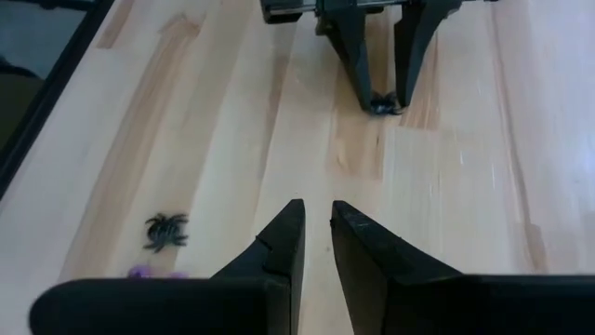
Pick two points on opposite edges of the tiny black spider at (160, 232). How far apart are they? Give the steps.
True size ≈ 2.3 cm
Endpoints: (146, 232), (180, 233)
Apparent size = sqrt((180 - 146)^2 + (233 - 232)^2) = 34 px
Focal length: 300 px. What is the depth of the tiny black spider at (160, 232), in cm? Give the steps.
Distance from the camera = focal length * true size / apparent size = 300 * 2.3 / 34 = 20.3 cm
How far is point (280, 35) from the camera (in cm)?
27.9
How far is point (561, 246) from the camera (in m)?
0.202
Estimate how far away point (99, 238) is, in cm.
20.7
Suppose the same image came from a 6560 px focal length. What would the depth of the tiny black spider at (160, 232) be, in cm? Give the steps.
Distance from the camera = focal length * true size / apparent size = 6560 * 2.3 / 34 = 443.8 cm
